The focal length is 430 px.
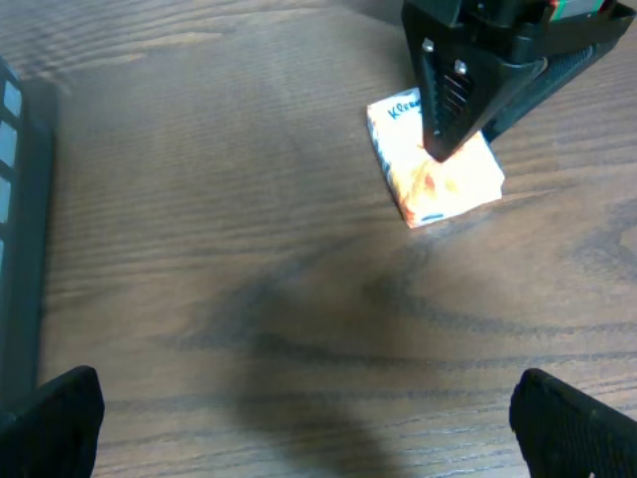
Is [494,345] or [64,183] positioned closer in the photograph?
[494,345]

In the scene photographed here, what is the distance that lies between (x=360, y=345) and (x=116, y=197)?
0.183 metres

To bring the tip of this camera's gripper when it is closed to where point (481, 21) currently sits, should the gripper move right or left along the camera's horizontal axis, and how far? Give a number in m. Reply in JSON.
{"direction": "right", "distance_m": 0.061}

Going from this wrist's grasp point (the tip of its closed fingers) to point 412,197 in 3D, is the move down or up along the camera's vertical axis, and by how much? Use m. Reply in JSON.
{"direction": "up", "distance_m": 0.056}

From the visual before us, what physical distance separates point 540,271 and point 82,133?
1.003 ft

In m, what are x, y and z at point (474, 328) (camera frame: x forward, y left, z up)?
(0.220, -0.079, -0.045)

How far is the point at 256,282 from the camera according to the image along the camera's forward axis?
0.244 meters

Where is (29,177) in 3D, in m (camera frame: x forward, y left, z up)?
(0.258, 0.178, 0.038)

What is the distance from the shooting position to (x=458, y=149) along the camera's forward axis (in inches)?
8.37

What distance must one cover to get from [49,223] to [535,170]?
302 mm

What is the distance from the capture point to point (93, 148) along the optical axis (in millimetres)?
293

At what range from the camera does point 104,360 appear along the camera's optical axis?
0.239 metres

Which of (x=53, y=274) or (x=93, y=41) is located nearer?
(x=53, y=274)

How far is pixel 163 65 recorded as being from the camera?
0.311 meters

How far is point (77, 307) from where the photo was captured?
0.829 ft

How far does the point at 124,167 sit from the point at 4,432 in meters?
0.245

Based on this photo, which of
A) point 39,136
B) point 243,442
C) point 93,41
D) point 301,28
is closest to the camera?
point 243,442

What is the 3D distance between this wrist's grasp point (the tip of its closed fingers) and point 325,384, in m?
0.131

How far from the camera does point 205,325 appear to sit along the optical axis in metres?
0.239

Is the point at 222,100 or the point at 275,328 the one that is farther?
the point at 222,100

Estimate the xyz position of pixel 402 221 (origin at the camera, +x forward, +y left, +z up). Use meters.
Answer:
(0.246, -0.047, 0.010)

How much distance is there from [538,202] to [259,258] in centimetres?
15.8

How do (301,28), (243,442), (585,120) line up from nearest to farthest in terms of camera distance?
(243,442) → (585,120) → (301,28)

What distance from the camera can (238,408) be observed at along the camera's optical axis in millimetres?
221

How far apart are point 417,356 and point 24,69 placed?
1.181 feet

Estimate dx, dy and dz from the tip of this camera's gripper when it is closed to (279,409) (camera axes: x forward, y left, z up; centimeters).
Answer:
(12.3, 1.6, -5.3)

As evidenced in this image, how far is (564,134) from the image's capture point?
25.2cm
